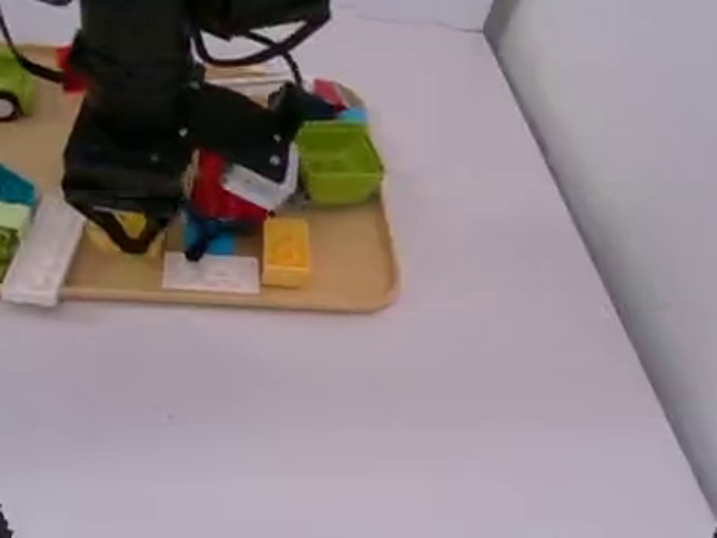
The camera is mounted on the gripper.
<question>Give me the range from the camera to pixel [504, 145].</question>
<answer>71.6 cm</answer>
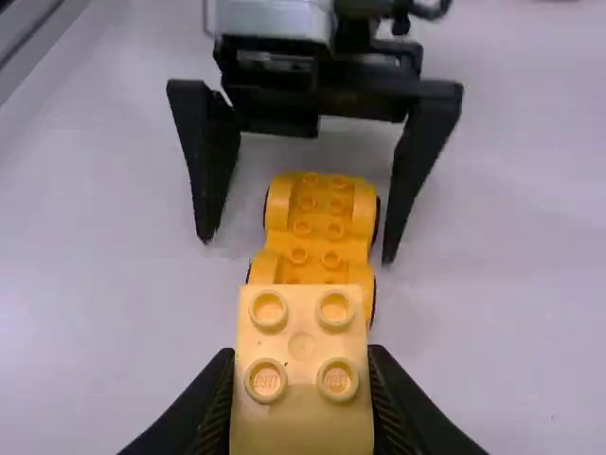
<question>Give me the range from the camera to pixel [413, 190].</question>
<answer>17.4 cm</answer>
